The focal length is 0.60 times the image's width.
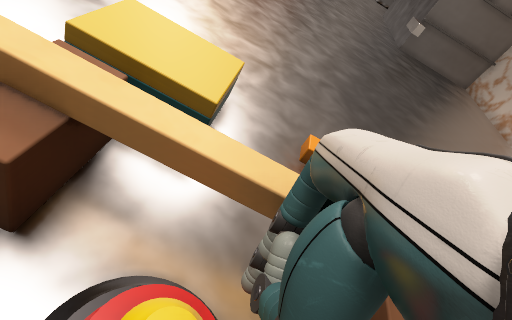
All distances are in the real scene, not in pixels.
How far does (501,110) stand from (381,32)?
0.572 metres

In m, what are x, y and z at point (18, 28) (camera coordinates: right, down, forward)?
(-0.148, -0.082, 0.194)

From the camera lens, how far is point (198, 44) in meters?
0.378

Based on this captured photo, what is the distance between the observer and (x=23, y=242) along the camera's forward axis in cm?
20.2

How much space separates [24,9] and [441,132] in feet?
2.763

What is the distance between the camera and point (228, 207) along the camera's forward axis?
29.9 centimetres

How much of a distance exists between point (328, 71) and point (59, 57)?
0.598 meters

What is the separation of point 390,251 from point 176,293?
12.9 centimetres

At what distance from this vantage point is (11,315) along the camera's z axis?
6.87 inches

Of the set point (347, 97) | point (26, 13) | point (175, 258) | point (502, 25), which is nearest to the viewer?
point (175, 258)

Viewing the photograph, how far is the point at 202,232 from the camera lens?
26.7cm

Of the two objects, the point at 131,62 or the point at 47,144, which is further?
the point at 131,62

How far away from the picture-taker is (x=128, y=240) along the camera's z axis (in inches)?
9.19

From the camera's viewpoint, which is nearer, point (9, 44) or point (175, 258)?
point (9, 44)

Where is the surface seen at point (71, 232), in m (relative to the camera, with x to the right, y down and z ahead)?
(-0.130, 0.051, 0.219)

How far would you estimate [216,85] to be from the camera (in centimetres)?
33.3

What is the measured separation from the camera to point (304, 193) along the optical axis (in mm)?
145

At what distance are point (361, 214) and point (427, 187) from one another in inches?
0.84

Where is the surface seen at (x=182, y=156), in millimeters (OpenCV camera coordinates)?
(-46, -2, 196)

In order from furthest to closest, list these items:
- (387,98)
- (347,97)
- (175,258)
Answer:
(387,98), (347,97), (175,258)

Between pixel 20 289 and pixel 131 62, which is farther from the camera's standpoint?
pixel 131 62

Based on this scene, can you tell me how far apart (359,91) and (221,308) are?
601mm

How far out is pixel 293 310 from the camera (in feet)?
0.307
